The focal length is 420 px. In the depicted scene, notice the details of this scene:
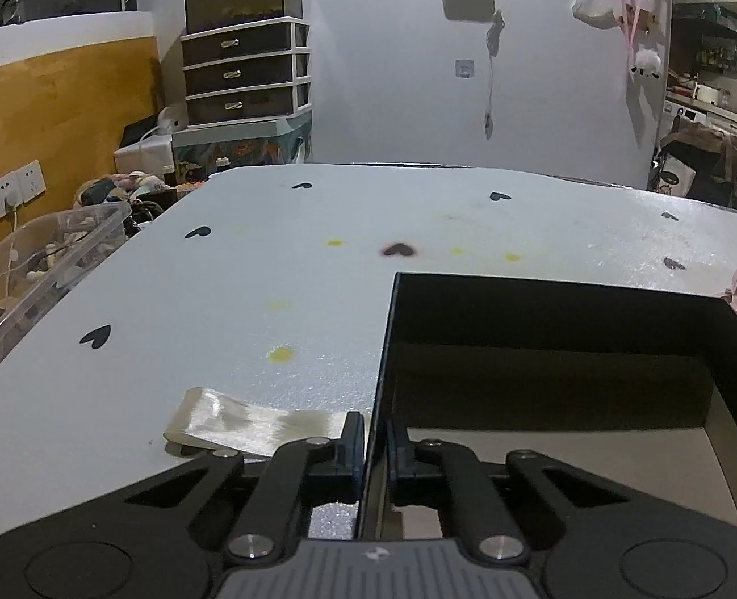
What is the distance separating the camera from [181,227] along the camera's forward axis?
443 millimetres

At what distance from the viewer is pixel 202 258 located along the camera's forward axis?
14.88 inches

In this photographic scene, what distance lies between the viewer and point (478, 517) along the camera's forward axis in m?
0.066

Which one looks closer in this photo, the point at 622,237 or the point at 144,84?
the point at 622,237

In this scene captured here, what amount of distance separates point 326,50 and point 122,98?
2.111ft

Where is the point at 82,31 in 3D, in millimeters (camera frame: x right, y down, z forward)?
(-800, -766, 801)

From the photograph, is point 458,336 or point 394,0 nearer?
point 458,336

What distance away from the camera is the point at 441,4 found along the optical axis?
100.3cm

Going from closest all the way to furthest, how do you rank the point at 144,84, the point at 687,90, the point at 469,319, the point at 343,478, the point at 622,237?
the point at 343,478
the point at 469,319
the point at 622,237
the point at 144,84
the point at 687,90

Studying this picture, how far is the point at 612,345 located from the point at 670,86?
3407 mm

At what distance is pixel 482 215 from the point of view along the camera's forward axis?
1.443 feet

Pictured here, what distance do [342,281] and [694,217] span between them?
1.716ft

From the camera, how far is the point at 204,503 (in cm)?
7.0

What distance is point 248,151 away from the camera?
1.030 metres

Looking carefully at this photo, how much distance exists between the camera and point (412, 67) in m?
1.131

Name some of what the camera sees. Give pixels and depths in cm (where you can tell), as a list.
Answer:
- open black box (575, 307): 19.9 cm
- clear plastic bin (19, 273)

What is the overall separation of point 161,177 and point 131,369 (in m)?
0.986

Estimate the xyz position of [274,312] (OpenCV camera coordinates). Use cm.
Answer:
(-6.7, 0.9, 29.9)
